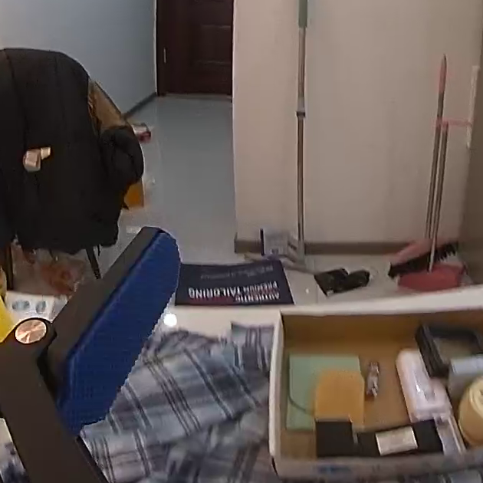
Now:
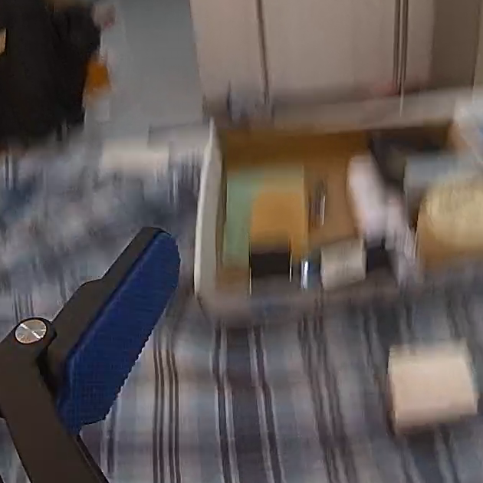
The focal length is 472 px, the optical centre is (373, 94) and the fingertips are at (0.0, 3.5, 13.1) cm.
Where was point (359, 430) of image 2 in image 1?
out of view
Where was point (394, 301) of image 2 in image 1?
[438, 468]
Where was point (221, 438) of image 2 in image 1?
out of view
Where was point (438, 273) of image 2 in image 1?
[476, 450]
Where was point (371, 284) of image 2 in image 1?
[419, 454]
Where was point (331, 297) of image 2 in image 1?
[384, 463]
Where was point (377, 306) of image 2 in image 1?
[423, 471]
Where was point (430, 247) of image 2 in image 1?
[470, 432]
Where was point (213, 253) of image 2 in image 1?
[279, 420]
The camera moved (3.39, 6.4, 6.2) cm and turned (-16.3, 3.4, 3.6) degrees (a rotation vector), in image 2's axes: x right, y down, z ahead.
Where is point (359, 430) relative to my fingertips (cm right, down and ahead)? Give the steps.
Same point in image 1: out of view, so can't triangulate
Estimated depth: about 22.8 cm
Right of the camera: about -0.8 cm
Down from the camera: about 19.9 cm
Offset = (right, down, depth) - fingertips = (-0.8, 19.9, 22.8) - (0.0, 3.5, 13.1) = (-0.8, 16.4, 9.7) cm
Is that point where the fingertips would close? no
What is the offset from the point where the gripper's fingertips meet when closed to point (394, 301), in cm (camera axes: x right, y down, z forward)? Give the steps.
Same point in image 1: (438, 468)
Lens distortion: too large to triangulate
Estimated depth: about 30.5 cm
Right of the camera: about 1.4 cm
Down from the camera: about 14.4 cm
Offset = (right, down, depth) - fingertips = (1.4, 14.4, 30.5) - (0.0, 3.5, 13.1) = (1.4, 10.9, 17.4) cm
Is that point where the fingertips would close? no
